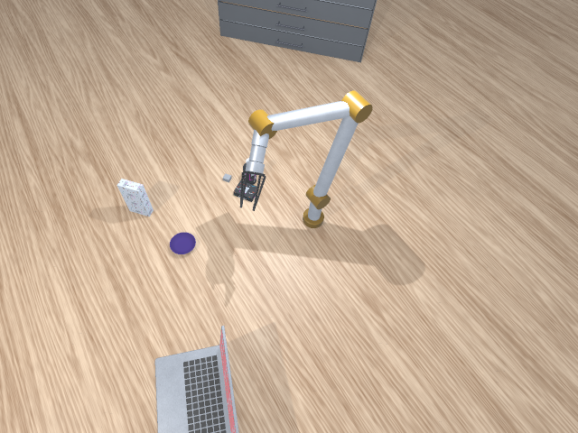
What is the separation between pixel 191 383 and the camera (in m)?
1.239

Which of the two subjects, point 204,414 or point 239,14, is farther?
point 239,14

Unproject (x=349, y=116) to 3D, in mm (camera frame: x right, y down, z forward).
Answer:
(189, -309, 1181)

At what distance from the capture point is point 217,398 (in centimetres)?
122.1

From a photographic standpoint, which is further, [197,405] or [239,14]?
[239,14]

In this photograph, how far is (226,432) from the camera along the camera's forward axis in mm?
1172

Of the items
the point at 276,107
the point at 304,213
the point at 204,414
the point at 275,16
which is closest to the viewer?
the point at 204,414

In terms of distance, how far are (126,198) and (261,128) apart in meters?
0.668

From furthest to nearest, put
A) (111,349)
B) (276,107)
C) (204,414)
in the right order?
(276,107) > (111,349) > (204,414)

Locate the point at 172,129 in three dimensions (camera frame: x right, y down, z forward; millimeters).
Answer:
(-573, -427, 1871)

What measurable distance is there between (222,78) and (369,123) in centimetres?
84.2

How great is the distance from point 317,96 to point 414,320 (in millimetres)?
1276

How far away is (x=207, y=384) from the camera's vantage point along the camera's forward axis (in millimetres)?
1241

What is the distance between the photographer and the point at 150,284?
1428mm

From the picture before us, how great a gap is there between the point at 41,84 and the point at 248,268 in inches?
59.76

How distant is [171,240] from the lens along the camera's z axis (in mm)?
1512

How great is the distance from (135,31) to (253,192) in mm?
1418

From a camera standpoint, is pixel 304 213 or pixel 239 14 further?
pixel 239 14

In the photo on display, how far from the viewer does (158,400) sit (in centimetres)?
120.8

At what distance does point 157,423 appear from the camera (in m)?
1.173

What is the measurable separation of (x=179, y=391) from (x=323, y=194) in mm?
837

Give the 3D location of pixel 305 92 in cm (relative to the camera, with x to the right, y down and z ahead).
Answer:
(9.2, -68.1, 209.2)

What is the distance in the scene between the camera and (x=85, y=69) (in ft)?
6.789
